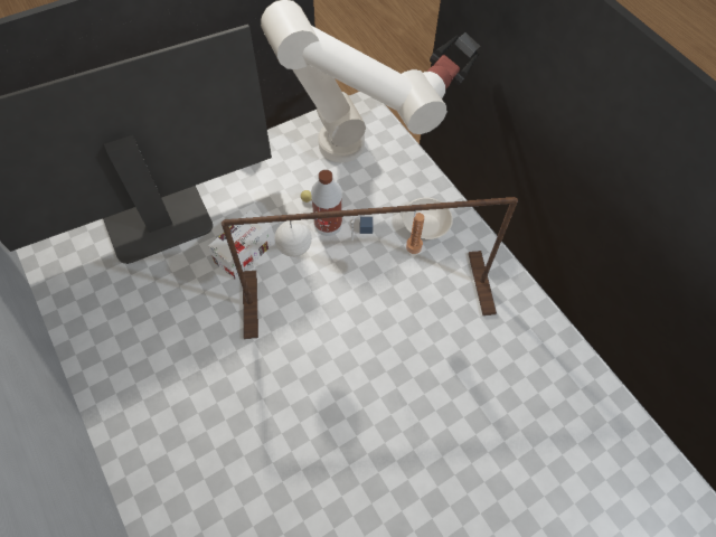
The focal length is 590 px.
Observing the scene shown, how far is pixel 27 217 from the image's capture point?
1204 mm

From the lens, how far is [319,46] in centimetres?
115.8

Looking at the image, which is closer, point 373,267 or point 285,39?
point 285,39

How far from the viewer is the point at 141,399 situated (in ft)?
3.877

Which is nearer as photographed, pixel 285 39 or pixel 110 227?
pixel 285 39

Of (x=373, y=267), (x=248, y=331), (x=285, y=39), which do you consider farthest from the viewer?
(x=373, y=267)

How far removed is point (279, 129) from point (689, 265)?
1014mm

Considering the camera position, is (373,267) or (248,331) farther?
(373,267)

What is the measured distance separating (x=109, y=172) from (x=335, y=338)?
565 millimetres

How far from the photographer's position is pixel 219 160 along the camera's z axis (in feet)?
4.336

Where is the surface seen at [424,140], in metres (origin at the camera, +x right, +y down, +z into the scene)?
(0.220, -0.423, 1.953)

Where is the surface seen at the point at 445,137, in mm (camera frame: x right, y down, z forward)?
(271, -406, 1821)

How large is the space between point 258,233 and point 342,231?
202 millimetres

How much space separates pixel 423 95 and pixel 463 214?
0.339 metres

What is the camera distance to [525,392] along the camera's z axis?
119.6 cm

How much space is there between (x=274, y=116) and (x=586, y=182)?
1.083 meters

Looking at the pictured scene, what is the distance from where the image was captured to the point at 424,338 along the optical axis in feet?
4.111

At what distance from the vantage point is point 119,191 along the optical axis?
126.0 centimetres

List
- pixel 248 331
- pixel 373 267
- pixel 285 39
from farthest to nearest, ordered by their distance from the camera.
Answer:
pixel 373 267, pixel 248 331, pixel 285 39

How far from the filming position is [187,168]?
4.251 ft

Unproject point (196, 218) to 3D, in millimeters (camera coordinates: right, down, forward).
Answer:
(-373, -115, 1387)

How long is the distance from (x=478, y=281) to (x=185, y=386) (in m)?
0.656

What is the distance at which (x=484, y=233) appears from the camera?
1.389 metres
